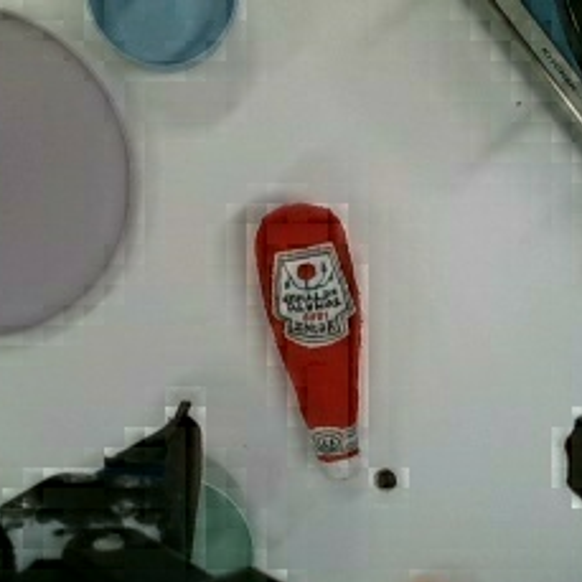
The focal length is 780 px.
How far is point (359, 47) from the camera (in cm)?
58.9
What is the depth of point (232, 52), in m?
0.592
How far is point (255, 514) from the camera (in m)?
0.598
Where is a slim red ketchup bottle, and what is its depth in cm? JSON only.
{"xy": [303, 255], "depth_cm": 55.4}
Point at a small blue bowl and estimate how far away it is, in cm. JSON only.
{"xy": [166, 31], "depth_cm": 53.0}
